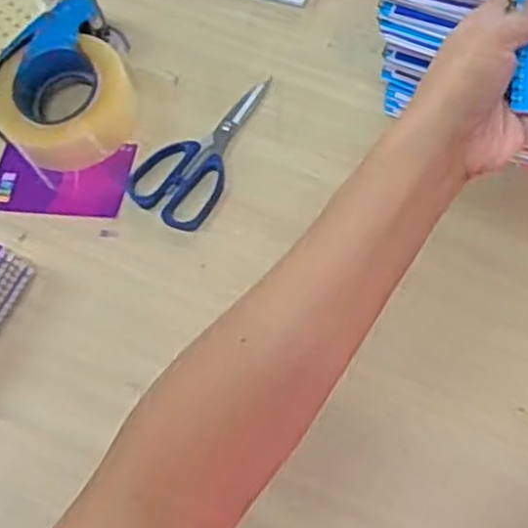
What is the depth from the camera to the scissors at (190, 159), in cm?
77.7
